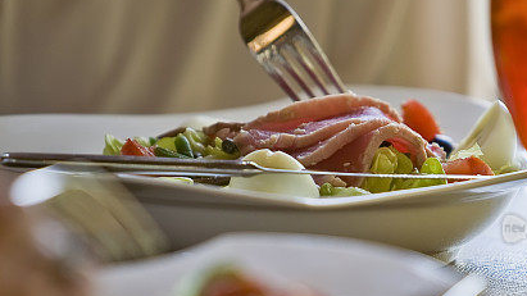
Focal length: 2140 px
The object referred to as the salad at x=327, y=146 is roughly 189 mm long.
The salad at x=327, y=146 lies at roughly 988 mm from the camera.
